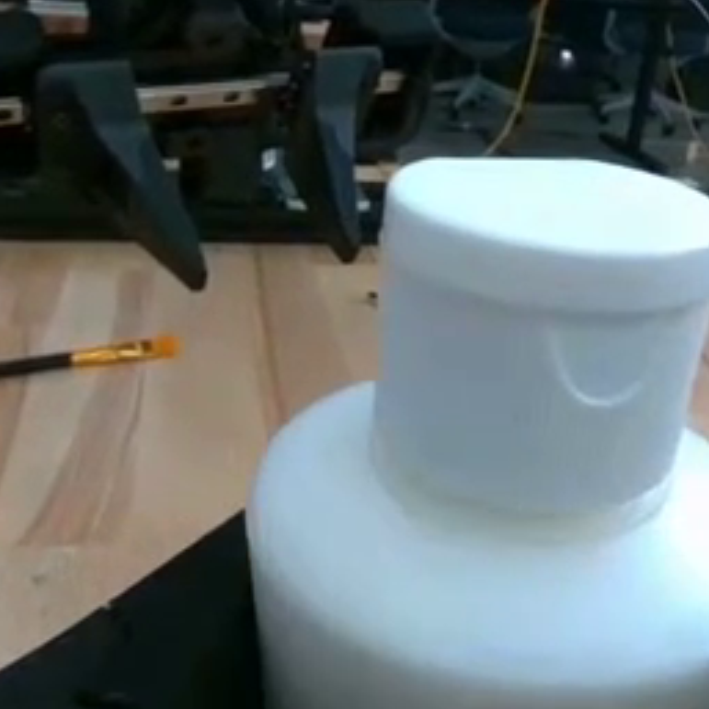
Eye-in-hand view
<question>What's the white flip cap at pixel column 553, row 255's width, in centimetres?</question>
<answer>2.6</answer>
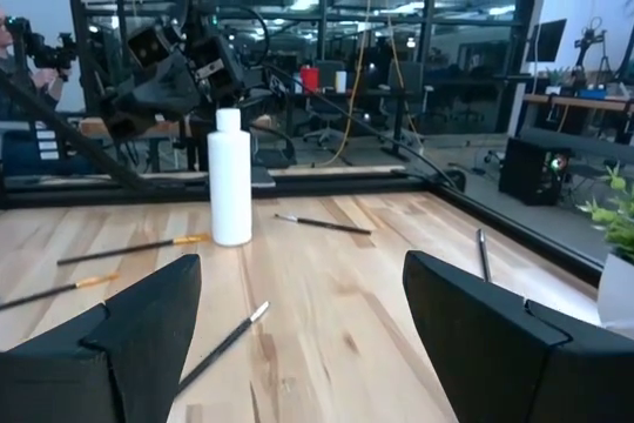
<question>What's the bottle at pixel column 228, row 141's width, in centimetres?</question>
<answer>4.8</answer>
